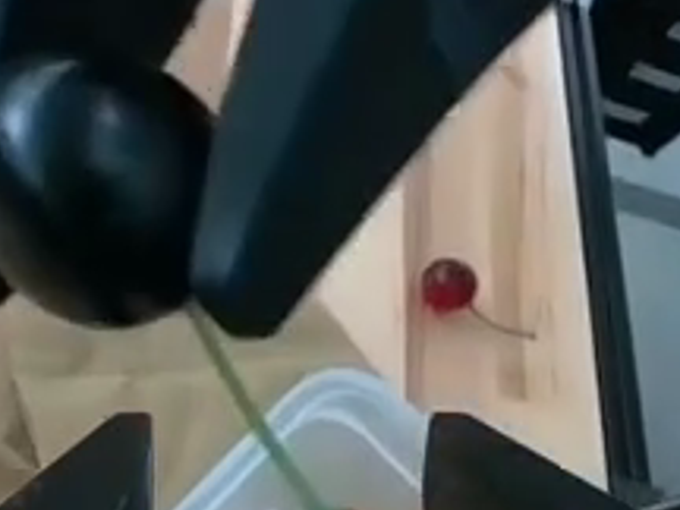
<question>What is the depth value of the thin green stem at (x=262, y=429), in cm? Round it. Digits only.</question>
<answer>30</answer>
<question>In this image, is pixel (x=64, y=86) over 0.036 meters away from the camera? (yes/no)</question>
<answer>Yes.</answer>
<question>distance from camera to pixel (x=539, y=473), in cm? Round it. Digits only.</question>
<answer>9</answer>
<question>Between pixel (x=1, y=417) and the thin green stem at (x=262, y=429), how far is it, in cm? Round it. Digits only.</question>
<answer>10</answer>
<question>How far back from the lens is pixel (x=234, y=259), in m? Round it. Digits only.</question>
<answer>0.08</answer>
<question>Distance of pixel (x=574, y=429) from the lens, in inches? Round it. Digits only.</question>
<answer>18</answer>
